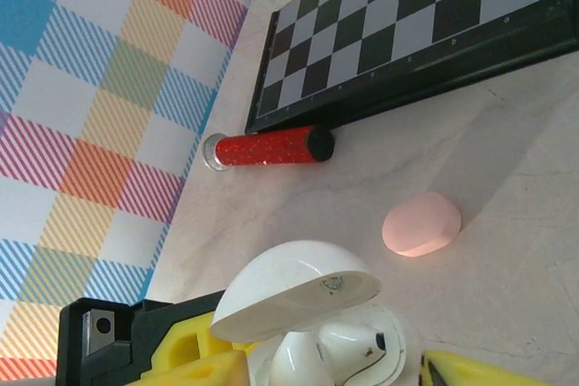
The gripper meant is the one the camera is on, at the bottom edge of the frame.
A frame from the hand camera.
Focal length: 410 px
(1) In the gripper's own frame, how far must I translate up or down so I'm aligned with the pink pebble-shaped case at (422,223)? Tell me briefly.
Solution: Move the gripper 0.065 metres down.
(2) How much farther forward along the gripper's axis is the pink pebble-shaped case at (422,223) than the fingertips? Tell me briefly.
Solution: 0.200 metres in the pointing direction.
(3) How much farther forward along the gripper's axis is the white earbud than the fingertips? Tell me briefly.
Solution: 0.009 metres in the pointing direction.
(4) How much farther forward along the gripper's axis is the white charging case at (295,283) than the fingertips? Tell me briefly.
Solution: 0.011 metres in the pointing direction.
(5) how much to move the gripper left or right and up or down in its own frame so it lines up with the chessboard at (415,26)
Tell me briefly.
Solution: It's 0.072 metres right and 0.063 metres up.
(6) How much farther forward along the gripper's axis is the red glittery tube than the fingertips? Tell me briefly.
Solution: 0.374 metres in the pointing direction.
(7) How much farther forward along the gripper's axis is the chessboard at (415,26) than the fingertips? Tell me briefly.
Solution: 0.310 metres in the pointing direction.
